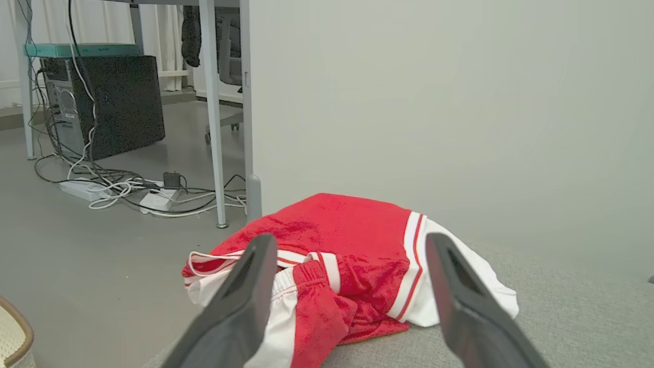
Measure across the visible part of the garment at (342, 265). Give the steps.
Real size ≈ 13.9 cm
Edges: (318, 194), (367, 339)
Apparent size = √((367 - 318)² + (339 - 194)²) = 153 px
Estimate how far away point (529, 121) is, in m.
0.693
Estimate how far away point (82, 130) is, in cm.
152.7
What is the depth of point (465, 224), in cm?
81.1
